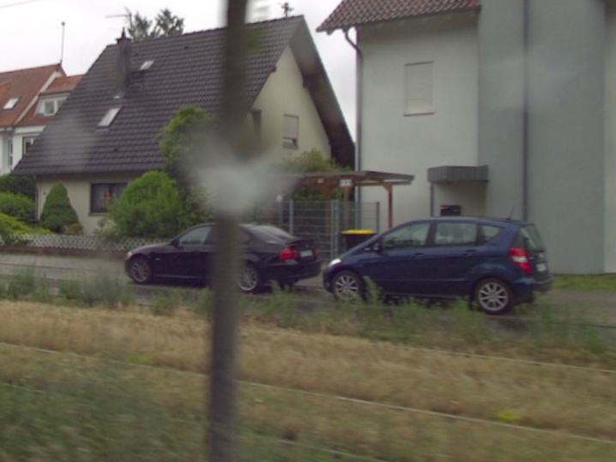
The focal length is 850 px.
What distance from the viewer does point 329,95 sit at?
119ft

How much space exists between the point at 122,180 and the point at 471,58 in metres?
12.9

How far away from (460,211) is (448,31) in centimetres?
494

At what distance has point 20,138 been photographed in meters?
61.0

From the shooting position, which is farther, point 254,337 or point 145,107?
point 145,107

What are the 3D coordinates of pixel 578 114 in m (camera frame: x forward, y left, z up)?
(22.76, -6.33, 2.80)

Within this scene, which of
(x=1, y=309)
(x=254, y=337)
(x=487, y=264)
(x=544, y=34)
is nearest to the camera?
(x=254, y=337)

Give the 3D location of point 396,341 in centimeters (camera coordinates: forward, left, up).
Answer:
(1045, -95, -123)

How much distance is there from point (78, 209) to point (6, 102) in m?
37.1

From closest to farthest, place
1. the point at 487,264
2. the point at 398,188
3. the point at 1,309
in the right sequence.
the point at 1,309
the point at 487,264
the point at 398,188

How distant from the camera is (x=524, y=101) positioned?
2295cm

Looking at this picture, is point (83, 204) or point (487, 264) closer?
point (487, 264)

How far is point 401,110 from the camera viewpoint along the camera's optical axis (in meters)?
26.1

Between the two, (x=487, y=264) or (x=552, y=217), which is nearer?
(x=487, y=264)

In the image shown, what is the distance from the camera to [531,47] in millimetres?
22840

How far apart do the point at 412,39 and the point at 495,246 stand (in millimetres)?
11932

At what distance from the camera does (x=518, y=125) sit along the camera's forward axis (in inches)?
907

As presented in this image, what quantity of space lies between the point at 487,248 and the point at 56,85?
55.6 m

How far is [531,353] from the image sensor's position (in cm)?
1008

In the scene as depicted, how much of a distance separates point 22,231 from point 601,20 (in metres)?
18.0

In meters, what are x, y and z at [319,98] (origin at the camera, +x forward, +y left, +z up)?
(36.60, -0.35, 5.38)

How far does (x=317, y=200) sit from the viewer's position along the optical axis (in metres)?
27.2

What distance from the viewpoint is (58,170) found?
32395mm
